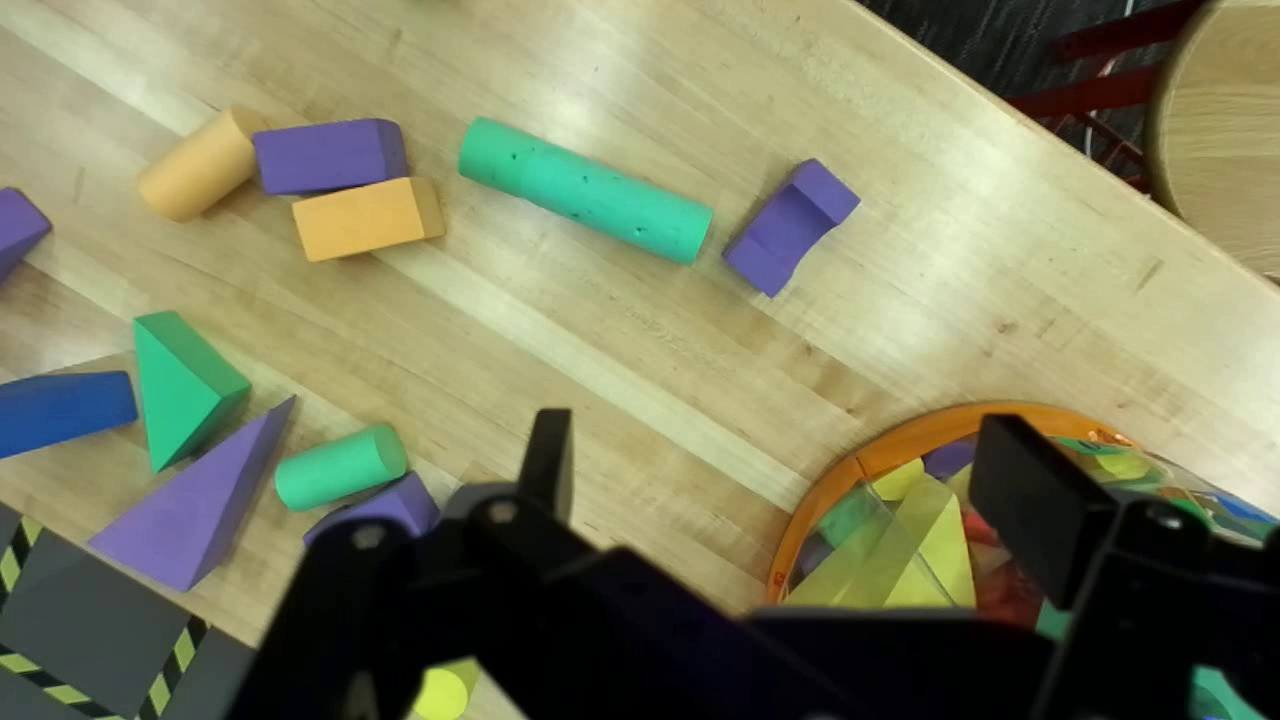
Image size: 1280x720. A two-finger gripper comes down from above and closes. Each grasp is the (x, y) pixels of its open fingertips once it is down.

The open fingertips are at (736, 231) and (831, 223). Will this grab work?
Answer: No

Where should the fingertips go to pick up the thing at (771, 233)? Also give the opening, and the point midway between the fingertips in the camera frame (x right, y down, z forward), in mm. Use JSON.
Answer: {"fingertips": [[748, 196], [819, 258]], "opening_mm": 59, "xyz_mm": [91, -85, 461]}

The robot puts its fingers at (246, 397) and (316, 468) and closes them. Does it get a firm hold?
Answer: No

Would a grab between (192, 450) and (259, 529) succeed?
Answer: Yes

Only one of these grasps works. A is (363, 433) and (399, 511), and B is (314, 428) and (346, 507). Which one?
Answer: B

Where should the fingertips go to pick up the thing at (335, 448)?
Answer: [[326, 414], [367, 507]]

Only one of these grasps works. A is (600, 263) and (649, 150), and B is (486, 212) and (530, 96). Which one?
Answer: A

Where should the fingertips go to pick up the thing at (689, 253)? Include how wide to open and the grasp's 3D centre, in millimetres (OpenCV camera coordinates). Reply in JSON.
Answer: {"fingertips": [[570, 236], [604, 147]], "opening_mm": 59, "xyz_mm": [-33, -107, 463]}

